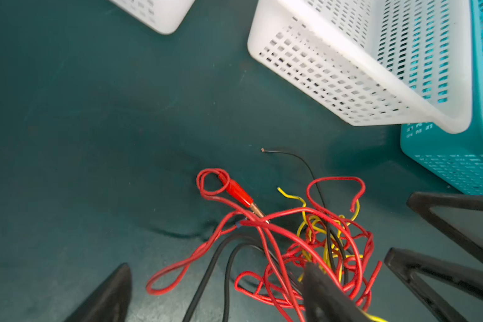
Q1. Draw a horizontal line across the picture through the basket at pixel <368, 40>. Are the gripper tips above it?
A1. No.

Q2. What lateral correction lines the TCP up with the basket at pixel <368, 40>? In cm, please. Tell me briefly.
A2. 26.4 centimetres right, approximately.

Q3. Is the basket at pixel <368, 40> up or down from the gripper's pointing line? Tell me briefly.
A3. It's up in the gripper's frame.

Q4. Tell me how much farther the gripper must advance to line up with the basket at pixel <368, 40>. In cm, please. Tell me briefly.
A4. The basket at pixel <368, 40> is 33.8 centimetres ahead.

